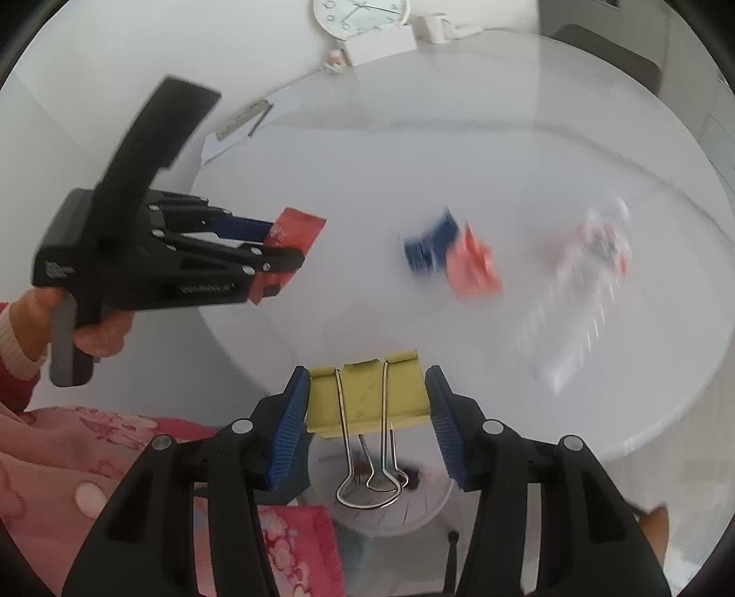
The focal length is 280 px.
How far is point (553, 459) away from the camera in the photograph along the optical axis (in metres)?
0.061

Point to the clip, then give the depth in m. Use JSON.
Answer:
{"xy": [367, 394], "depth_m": 0.108}

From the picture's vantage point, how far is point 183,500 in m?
0.049

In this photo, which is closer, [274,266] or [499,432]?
[499,432]

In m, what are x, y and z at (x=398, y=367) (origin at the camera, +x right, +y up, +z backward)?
(0.012, -0.026, -0.114)

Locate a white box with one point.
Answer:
(378, 45)

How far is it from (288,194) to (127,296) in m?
0.330

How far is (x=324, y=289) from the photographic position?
29.9 centimetres

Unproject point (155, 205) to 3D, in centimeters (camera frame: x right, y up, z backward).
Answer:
(-14.7, 6.8, -14.5)

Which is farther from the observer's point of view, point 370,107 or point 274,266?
point 370,107

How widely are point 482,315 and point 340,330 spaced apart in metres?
0.136

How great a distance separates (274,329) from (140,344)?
0.774 metres

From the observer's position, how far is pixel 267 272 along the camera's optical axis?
17.7 cm

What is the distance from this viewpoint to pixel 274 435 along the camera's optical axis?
0.074 metres

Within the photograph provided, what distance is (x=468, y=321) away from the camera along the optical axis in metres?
0.245

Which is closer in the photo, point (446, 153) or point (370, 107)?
point (446, 153)

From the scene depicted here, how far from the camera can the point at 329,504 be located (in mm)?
415

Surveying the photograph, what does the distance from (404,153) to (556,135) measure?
0.810ft

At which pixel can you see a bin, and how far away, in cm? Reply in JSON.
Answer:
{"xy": [423, 510], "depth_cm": 36.6}

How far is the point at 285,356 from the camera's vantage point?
11.07 inches
